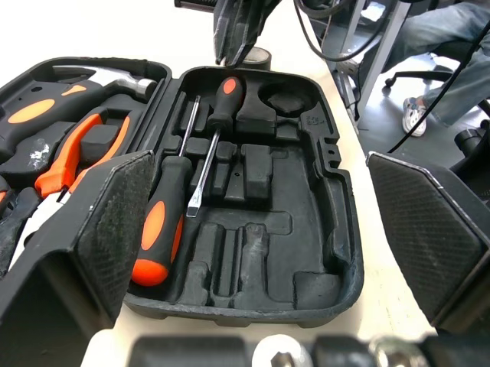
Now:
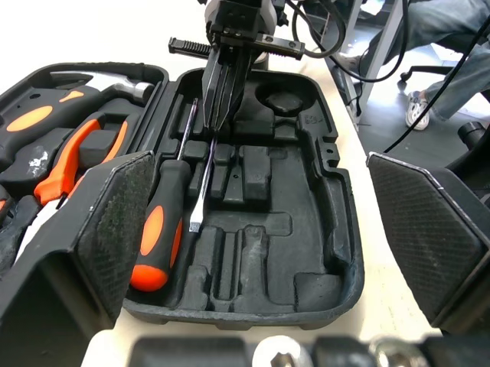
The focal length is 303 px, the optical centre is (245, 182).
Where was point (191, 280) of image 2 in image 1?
[192, 275]
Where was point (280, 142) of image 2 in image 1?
[282, 142]
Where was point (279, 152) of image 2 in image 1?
[281, 152]
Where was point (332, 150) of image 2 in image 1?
[334, 151]
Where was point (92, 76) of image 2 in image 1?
[94, 71]
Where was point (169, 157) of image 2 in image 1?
[171, 154]
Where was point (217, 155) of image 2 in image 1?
[219, 153]
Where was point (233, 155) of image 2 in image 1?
[235, 153]
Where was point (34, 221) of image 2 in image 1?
[34, 213]
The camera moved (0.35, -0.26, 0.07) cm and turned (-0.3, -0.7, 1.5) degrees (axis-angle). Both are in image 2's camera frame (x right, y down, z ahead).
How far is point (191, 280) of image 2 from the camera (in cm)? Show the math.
Match in image 1: (192, 275)
Lens distortion: small
With the camera's turn undone = (192, 275) rotated by (0.3, 0.7, -1.5) degrees = (198, 274)
Disparity in x = 198 − 191 = 7 px, too small to triangulate
Depth by eye ≈ 16.2 cm
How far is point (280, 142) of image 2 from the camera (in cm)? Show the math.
Match in image 1: (282, 142)
Lens distortion: small
With the camera's turn undone = (282, 142) rotated by (0.3, 0.7, -1.5) degrees = (285, 139)
Disparity in x = 285 − 280 = 5 px, too small to triangulate
Depth by eye ≈ 25.8 cm
